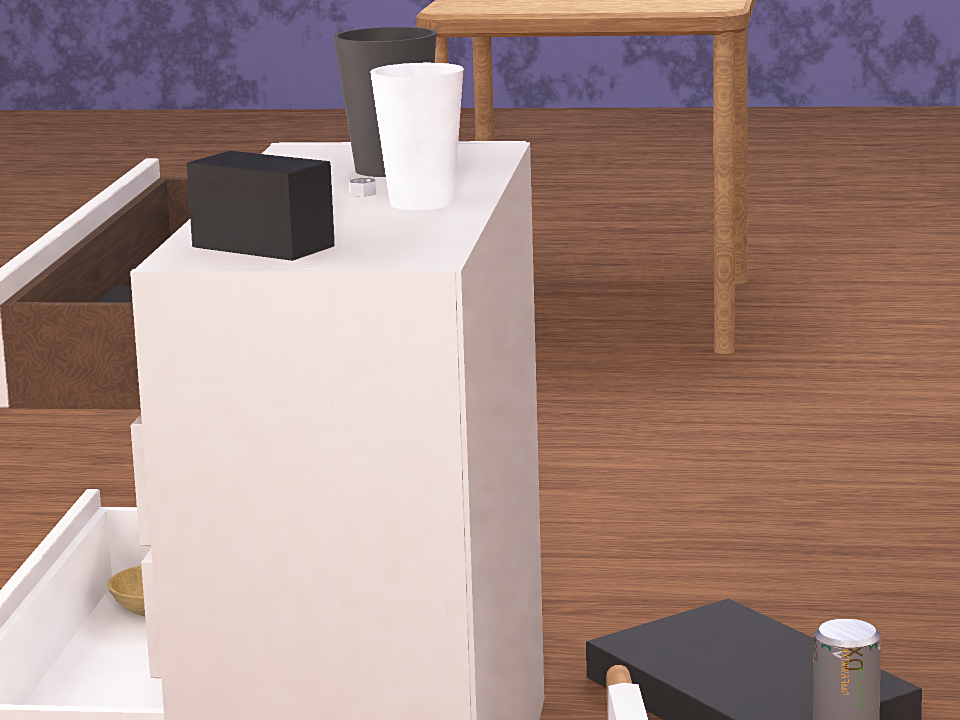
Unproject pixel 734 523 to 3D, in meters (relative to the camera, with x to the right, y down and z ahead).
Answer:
(0.273, 0.176, 2.466)

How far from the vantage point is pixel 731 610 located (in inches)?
84.23

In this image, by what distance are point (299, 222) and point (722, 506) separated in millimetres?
1088

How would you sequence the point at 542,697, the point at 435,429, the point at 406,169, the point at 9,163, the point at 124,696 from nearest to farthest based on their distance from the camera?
the point at 435,429
the point at 406,169
the point at 124,696
the point at 542,697
the point at 9,163

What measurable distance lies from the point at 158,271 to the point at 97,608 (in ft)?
1.867

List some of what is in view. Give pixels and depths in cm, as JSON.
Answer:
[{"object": "cup", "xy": [419, 131], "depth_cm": 165.1}, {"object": "nut", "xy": [362, 187], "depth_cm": 172.2}]

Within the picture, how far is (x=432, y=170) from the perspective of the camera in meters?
1.664

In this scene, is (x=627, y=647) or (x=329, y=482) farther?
(x=627, y=647)

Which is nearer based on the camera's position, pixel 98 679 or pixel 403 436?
pixel 403 436

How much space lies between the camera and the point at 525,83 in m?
4.964

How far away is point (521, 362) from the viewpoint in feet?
6.083

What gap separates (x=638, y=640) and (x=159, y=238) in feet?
1.858

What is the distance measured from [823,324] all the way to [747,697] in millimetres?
1335

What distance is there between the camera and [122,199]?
183.9 centimetres

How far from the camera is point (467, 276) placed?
1.524m

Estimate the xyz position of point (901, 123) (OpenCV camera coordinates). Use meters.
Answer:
(0.856, -0.480, 4.666)

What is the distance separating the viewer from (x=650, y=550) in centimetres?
239.7

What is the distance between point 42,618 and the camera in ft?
6.090
